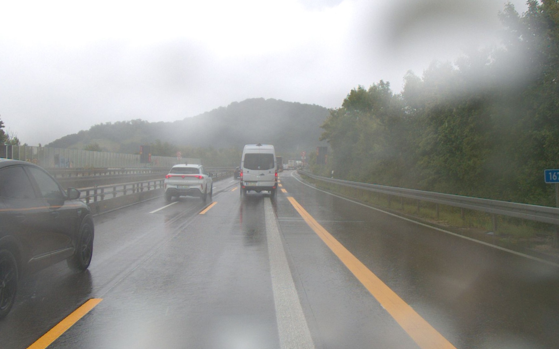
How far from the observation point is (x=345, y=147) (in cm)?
6098

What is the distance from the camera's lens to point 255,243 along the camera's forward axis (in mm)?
28060

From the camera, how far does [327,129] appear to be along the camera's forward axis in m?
63.5

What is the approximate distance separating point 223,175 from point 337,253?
5473cm

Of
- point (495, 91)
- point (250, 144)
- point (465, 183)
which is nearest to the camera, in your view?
point (495, 91)

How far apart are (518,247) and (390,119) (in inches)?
968

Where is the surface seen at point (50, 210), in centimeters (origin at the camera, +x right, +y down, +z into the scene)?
(-282, 43, 675)

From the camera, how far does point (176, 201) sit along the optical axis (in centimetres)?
2344

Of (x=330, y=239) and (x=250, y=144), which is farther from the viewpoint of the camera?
(x=250, y=144)

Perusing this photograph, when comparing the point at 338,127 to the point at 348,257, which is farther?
the point at 338,127

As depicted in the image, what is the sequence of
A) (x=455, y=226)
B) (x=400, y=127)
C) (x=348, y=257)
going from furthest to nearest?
(x=400, y=127)
(x=455, y=226)
(x=348, y=257)

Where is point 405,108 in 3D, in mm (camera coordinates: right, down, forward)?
(7800, -3903, 34214)

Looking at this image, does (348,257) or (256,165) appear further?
(256,165)

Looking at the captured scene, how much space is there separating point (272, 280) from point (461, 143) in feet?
62.6

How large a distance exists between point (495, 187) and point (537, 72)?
16.0ft

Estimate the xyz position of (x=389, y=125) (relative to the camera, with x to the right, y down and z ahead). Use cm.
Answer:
(761, -323, 3844)

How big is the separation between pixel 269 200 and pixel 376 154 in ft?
65.8

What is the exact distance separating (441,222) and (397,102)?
1932cm

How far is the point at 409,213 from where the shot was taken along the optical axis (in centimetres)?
1946

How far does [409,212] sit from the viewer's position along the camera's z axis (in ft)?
65.9

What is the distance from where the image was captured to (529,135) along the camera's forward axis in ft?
62.2

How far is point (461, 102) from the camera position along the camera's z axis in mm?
25161

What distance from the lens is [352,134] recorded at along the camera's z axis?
57587 millimetres
